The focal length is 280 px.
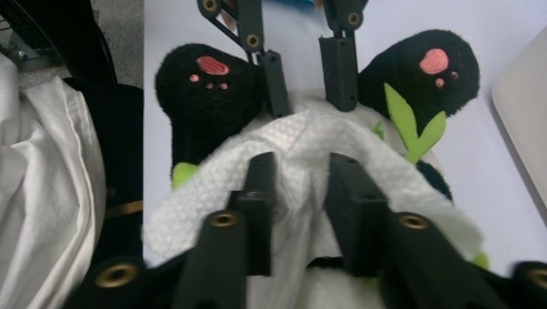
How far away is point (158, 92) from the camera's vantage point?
0.122 metres

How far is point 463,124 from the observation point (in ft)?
0.829

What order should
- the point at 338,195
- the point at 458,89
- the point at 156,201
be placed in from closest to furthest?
the point at 338,195
the point at 458,89
the point at 156,201

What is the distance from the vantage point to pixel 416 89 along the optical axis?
0.421ft

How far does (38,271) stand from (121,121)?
0.177 metres

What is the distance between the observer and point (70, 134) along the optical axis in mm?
293

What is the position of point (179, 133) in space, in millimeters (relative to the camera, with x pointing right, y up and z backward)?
(-42, 10, -127)

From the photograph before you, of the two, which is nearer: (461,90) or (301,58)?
(461,90)

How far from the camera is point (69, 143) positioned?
0.287m

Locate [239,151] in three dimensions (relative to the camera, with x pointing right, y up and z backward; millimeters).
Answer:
(-12, 1, -97)

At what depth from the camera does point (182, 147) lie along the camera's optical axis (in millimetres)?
128

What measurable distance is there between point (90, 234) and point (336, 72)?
0.882ft

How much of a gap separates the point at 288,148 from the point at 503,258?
0.680 feet

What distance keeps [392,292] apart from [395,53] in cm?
11.1

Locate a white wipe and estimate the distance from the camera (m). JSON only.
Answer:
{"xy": [213, 187], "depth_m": 0.092}

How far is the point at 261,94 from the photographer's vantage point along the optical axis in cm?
13.8

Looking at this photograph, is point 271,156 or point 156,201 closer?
point 271,156

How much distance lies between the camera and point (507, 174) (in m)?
0.231
